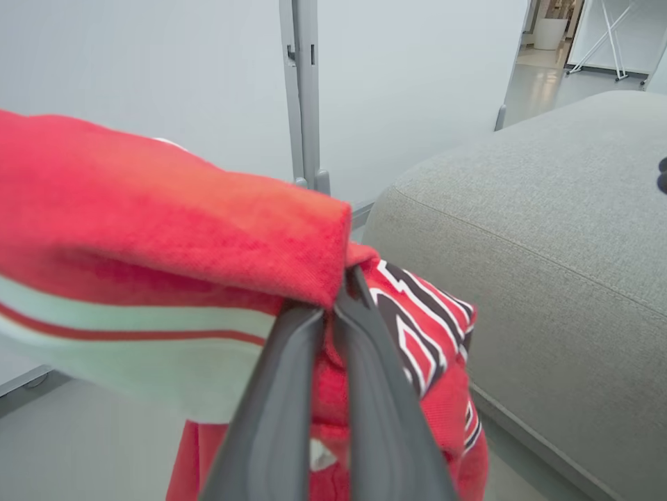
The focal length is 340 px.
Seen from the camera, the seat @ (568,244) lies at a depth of 37 cm.
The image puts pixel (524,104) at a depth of 243 cm.
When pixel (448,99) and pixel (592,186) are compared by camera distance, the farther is pixel (448,99).
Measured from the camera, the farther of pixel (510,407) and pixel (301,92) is pixel (301,92).
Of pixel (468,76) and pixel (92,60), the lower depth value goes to pixel (92,60).
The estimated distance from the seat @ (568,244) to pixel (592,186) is 12 cm.
